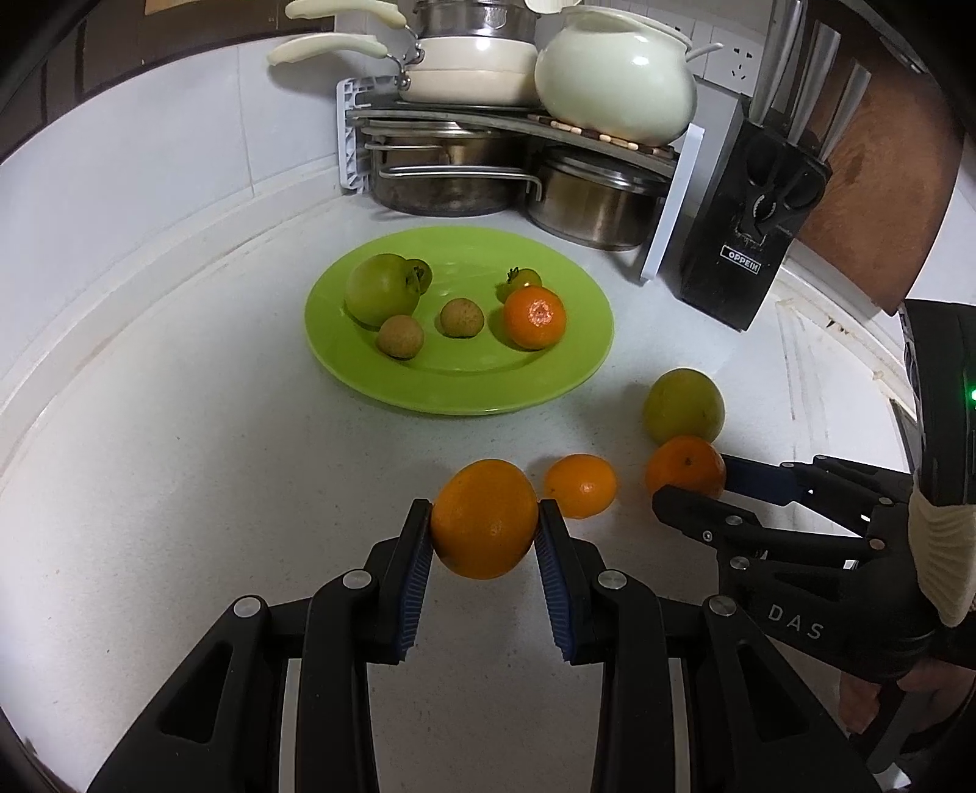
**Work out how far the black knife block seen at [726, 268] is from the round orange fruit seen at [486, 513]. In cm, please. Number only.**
33

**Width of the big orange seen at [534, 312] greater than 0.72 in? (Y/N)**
Y.

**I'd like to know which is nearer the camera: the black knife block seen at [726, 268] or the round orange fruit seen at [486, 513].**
round orange fruit

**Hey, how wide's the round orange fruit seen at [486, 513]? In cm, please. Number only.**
3

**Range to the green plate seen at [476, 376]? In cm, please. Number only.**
22

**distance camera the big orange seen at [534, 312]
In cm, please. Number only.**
22

